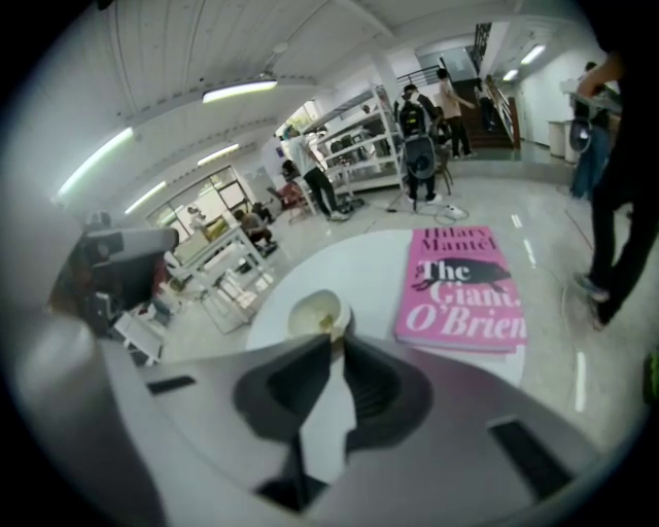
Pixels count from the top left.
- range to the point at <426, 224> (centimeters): 150
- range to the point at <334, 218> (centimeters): 252
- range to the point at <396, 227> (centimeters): 167
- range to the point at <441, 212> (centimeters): 156
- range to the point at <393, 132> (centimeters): 216
